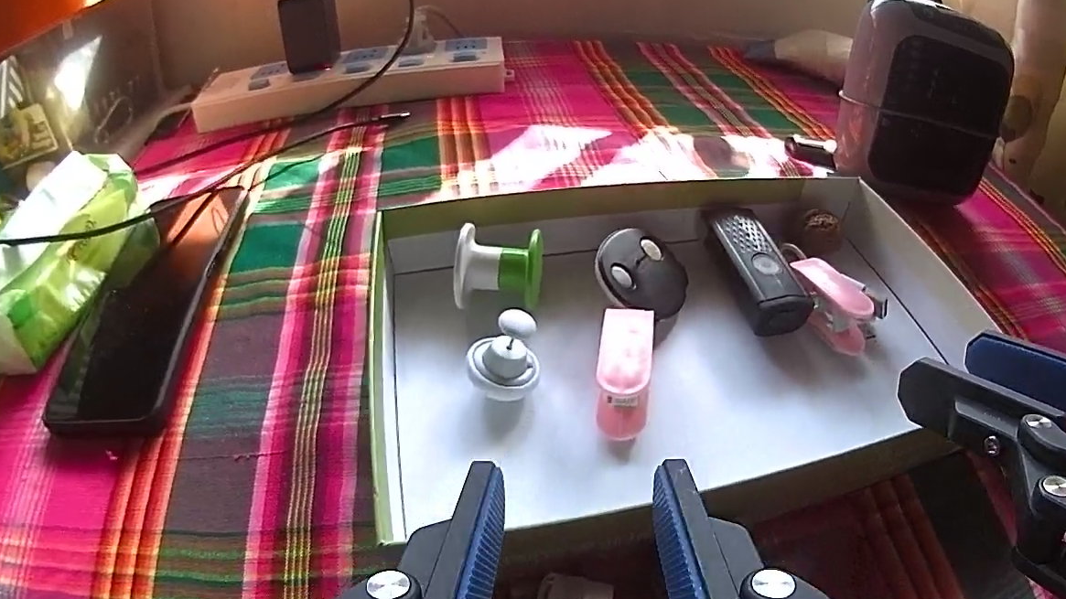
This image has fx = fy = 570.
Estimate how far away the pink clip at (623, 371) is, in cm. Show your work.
Actual size ≈ 4.6 cm
Edges: (620, 440), (627, 309)
Size in pixels = √((627 - 620)² + (440 - 309)²) = 131 px
Distance = focal length × actual size / size in pixels = 570 × 4.6 / 131 = 20.0 cm
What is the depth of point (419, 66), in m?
0.374
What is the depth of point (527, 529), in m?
0.129
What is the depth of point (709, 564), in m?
0.084
